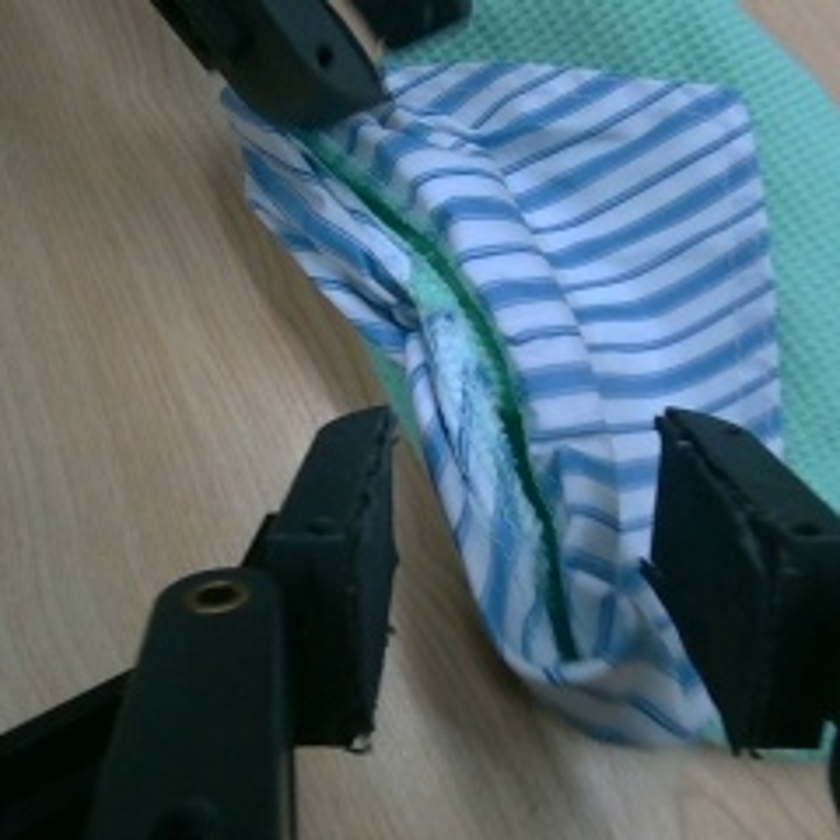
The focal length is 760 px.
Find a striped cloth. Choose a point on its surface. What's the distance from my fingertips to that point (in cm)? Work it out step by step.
Where the fingertips would meet: at (520, 463), depth ≈ 11.2 cm
Striped cloth: at (537, 260), depth ≈ 13.0 cm
Ahead = object depth − fingertip depth = 13.0 − 11.2 = 1.8 cm
Right of the fingertips ≈ 0.4 cm
Down from the fingertips ≈ -3.4 cm
Distance = √(ahead² + right² + down²) = √(1.8² + 0.4² + (-3.4)²) = 3.9 cm
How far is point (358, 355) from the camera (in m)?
0.15
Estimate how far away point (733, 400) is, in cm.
13.9
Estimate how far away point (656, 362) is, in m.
0.14
